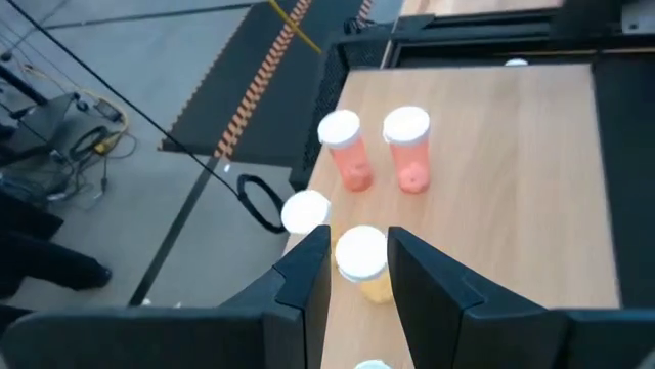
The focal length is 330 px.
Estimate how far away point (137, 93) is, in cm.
235.0
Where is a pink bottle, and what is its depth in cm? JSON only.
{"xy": [340, 134], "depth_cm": 20.3}
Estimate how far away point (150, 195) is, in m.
1.77
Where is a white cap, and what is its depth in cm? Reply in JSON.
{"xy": [360, 252], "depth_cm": 15.9}
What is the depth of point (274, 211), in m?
1.43
